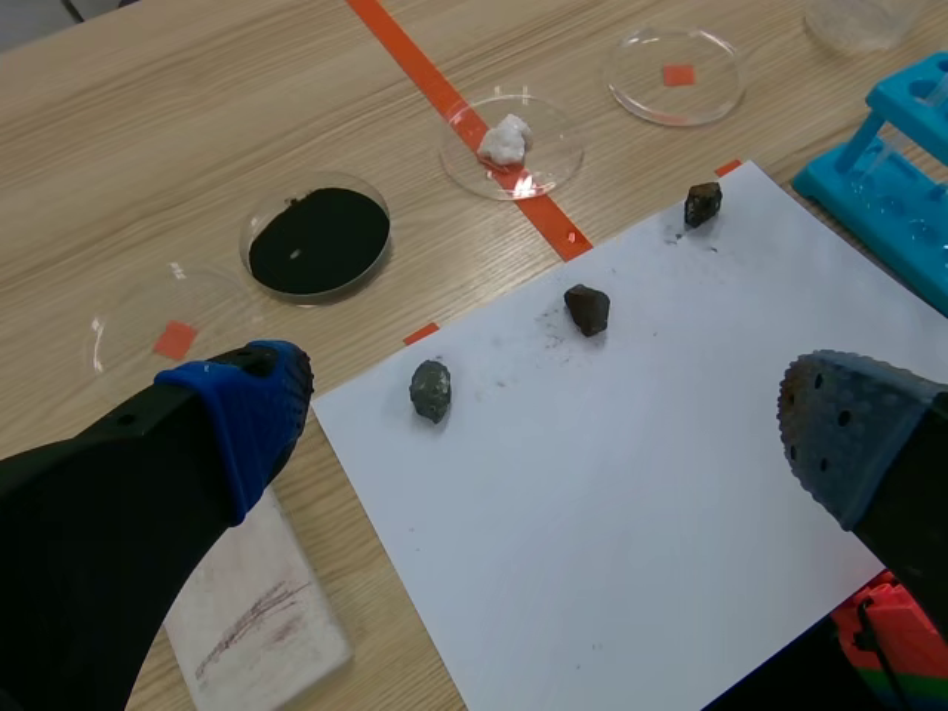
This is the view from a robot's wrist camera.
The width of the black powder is 7.9 centimetres.
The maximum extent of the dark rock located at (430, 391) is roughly 2.9 centimetres.
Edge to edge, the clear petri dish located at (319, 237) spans 9.2 centimetres.
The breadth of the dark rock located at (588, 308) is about 2.0 centimetres.
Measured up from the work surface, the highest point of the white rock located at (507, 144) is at 1.6 centimetres.
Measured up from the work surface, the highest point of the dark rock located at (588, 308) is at 2.0 centimetres.
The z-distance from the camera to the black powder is 34.2 centimetres.
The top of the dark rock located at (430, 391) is 1.9 centimetres above the work surface.
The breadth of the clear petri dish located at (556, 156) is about 9.1 centimetres.
